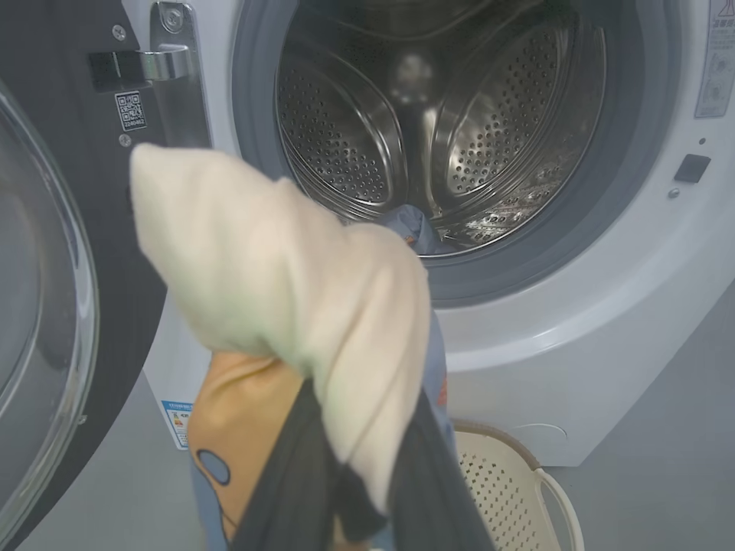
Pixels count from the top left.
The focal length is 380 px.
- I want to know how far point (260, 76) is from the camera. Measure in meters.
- Roughly 0.24 m.
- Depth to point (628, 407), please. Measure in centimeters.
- Roughly 43 cm from the viewpoint.
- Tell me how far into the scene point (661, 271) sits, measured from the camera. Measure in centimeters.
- Point (661, 271) sits about 32 cm away.
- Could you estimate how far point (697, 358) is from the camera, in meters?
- Close to 0.71 m.
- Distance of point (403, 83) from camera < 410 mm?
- nope
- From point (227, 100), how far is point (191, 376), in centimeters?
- Somewhere around 28 cm.
